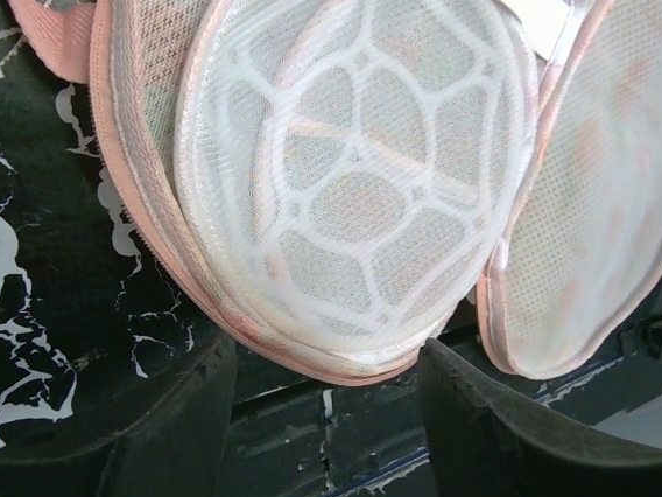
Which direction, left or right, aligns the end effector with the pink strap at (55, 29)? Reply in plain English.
Relative to my fingers, the pink strap at (55, 29) is on my left.
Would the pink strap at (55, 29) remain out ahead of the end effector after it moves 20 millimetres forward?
yes
